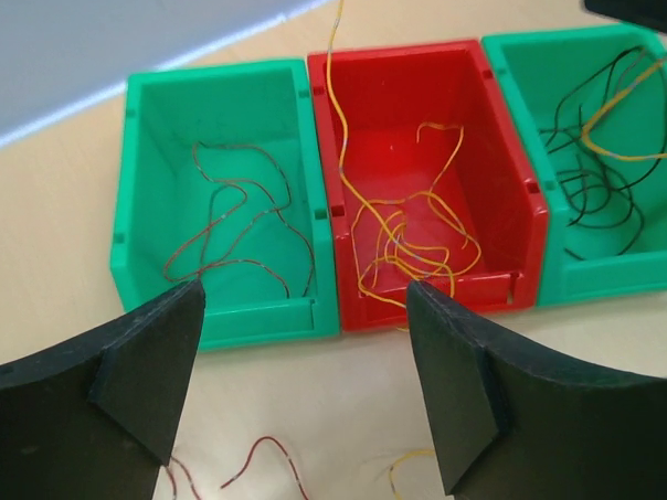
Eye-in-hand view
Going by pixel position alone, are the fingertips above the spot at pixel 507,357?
Yes.
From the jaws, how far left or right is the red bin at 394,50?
From here, 0.056 meters right.
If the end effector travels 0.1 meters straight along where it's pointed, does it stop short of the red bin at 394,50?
yes
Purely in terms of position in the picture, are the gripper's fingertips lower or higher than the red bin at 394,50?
In the picture, the gripper's fingertips appear lower than the red bin at 394,50.
